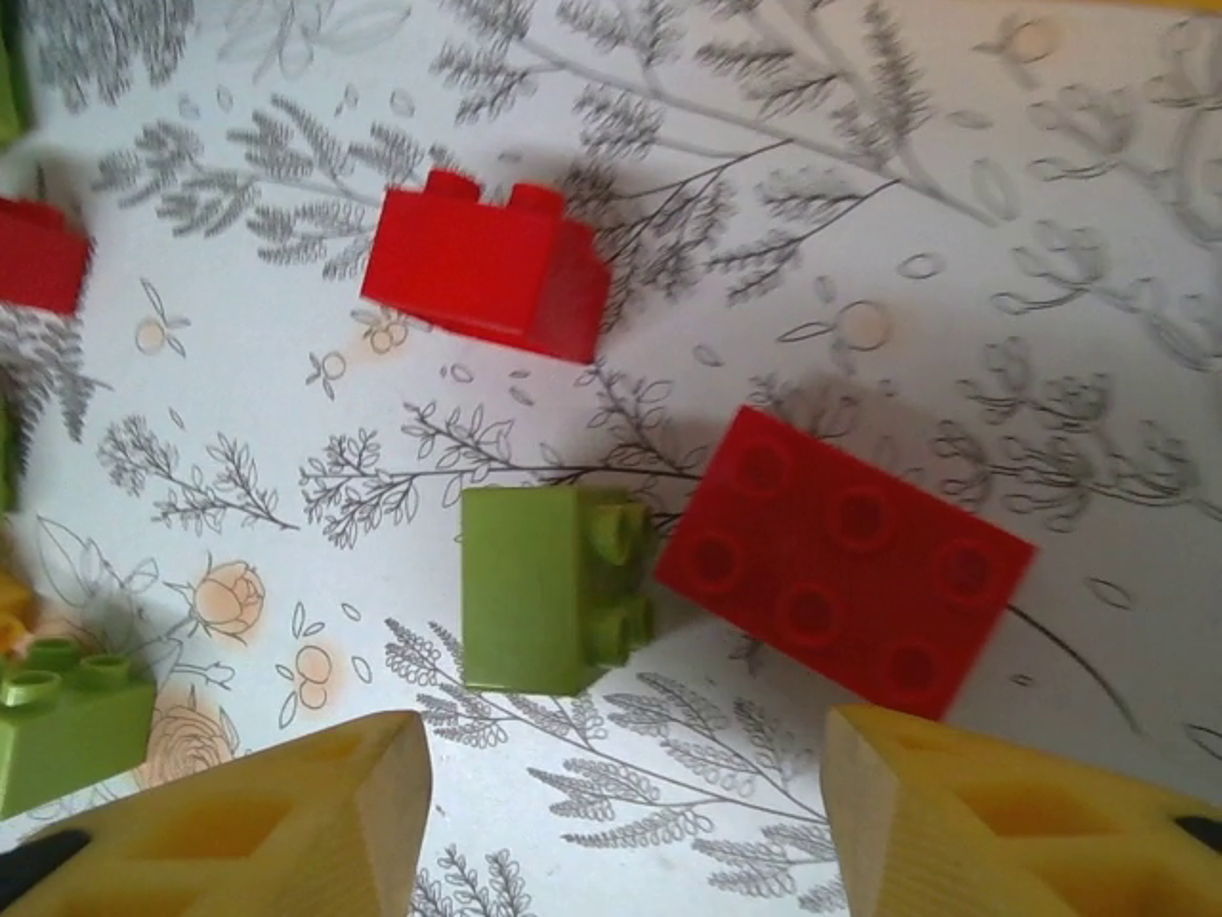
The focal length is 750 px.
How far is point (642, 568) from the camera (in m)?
0.138
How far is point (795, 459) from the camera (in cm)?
11.2
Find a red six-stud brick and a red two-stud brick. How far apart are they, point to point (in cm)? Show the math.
Red six-stud brick: at (841, 562), depth ≈ 11.0 cm
Red two-stud brick: at (487, 264), depth ≈ 11.7 cm
Offset in the image plane ≈ 7.0 cm
Depth offset = 11.7 - 11.0 = 0.7 cm
Distance = √(offset in the image plane² + depth offset²) = √(7.0² + 0.7²) = 7.0 cm
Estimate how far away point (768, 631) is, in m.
0.113
